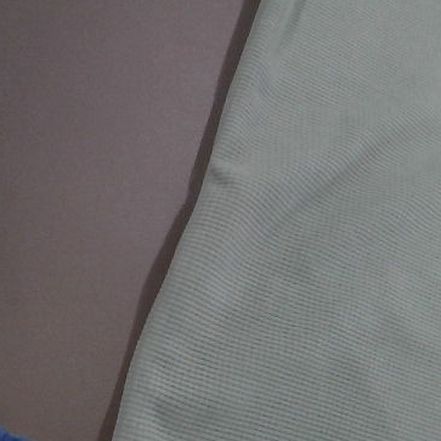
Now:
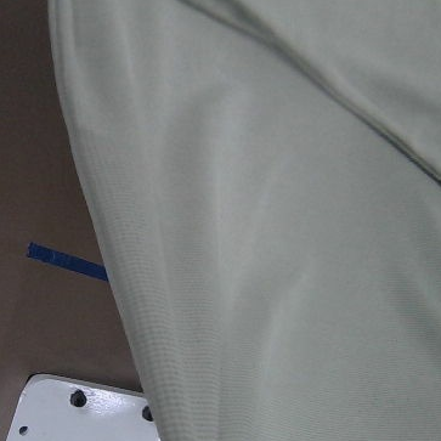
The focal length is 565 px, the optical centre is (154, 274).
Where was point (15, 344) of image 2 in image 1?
out of view
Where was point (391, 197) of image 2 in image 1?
out of view
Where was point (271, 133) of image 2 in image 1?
out of view
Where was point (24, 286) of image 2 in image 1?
out of view
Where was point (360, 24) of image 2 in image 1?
out of view
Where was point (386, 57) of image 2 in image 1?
out of view
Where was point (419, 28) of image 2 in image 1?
out of view
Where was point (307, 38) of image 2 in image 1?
out of view
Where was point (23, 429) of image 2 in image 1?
out of view
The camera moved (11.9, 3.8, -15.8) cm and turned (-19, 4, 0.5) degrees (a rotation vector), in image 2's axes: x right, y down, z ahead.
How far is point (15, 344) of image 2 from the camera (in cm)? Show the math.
In image 1: out of view, so can't triangulate
Depth ≈ 39.1 cm
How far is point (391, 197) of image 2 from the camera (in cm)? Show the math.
In image 1: out of view, so can't triangulate
Depth ≈ 47.6 cm
